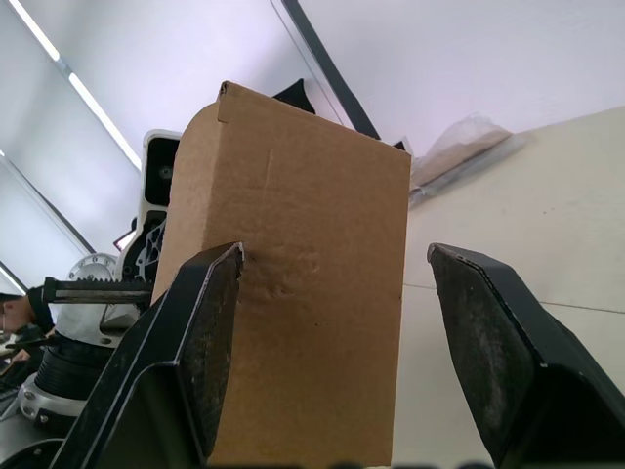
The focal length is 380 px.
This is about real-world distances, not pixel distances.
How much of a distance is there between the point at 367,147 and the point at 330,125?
15 millimetres

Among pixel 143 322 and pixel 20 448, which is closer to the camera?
pixel 143 322

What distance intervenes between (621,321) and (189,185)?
0.308 meters

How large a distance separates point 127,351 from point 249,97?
7.5 cm

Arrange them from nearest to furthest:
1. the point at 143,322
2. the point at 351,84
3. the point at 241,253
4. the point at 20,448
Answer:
the point at 143,322
the point at 241,253
the point at 20,448
the point at 351,84

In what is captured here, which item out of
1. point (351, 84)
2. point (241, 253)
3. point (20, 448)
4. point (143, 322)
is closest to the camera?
point (143, 322)

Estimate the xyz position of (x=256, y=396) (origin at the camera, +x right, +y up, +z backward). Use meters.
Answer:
(-0.014, -0.043, -0.098)

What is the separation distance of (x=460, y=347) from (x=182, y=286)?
5.9 cm

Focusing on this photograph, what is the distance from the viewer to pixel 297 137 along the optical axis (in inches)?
4.46

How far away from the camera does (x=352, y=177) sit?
0.121m

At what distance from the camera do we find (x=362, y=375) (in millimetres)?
114

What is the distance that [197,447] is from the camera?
0.067m

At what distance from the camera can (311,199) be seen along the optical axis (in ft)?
0.372

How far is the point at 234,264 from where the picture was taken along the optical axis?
0.087 meters

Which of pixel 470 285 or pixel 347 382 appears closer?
pixel 470 285

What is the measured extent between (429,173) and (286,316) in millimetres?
609

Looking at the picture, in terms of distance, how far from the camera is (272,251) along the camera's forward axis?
0.349 feet

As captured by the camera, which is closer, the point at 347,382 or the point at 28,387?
the point at 347,382

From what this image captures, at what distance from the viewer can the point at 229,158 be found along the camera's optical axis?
10.4 cm

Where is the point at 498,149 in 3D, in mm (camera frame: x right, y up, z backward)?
(310, 132, -627)

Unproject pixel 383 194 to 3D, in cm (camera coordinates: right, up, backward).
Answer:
(2.4, 1.2, -12.7)

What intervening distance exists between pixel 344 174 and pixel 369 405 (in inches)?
2.77

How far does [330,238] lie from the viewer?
0.379 feet
